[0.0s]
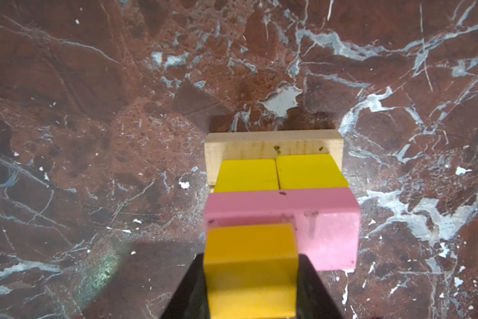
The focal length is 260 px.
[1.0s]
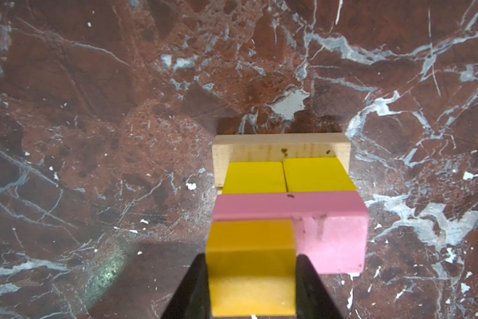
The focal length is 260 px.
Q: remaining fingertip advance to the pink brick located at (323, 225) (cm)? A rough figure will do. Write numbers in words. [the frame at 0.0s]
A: One centimetre
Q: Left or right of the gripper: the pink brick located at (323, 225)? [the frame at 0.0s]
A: Right
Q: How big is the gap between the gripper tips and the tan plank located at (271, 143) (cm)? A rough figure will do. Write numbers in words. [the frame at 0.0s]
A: Six centimetres
